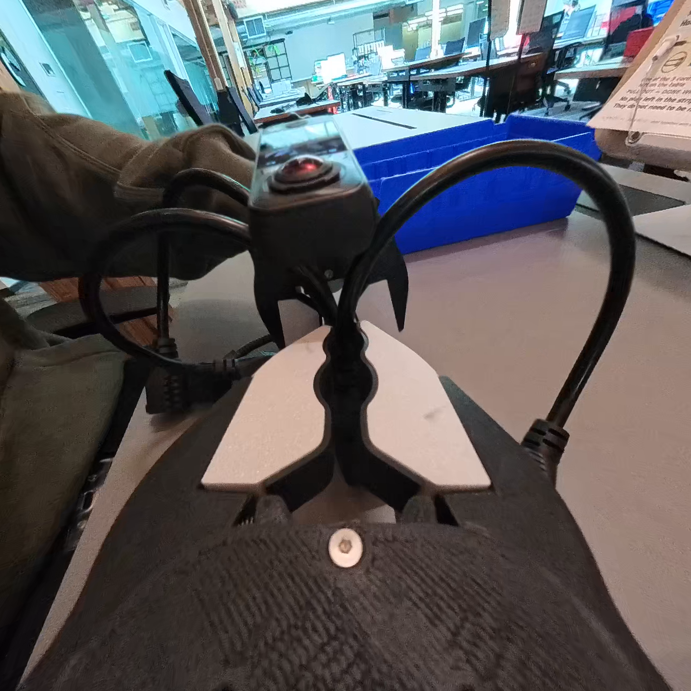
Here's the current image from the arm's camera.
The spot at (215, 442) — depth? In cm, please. 7.3 cm
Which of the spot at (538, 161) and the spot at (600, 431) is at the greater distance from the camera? The spot at (600, 431)
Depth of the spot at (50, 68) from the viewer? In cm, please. 353.2 cm
